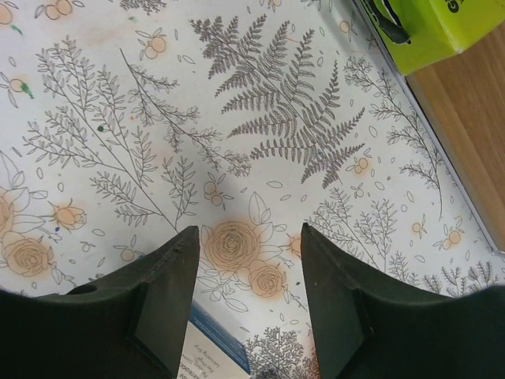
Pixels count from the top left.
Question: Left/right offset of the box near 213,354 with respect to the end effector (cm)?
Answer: Left: 2.5cm.

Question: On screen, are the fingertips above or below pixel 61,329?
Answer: Above.

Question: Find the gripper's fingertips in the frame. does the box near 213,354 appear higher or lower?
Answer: Lower.

